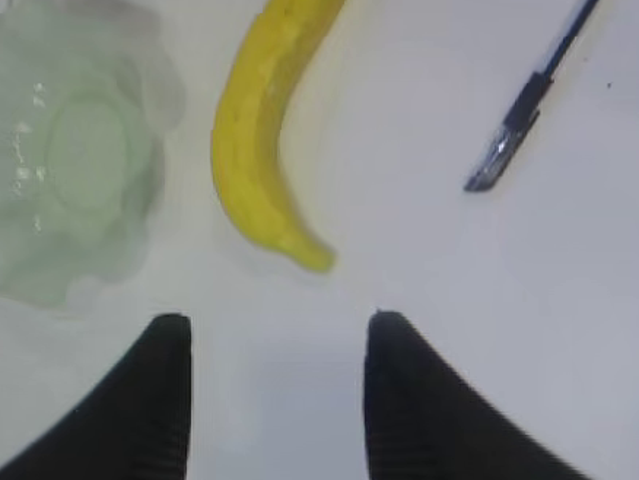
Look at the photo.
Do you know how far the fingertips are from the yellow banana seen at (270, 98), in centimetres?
approximately 30.5 cm
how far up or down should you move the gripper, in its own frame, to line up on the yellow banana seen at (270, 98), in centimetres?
3.4 cm down
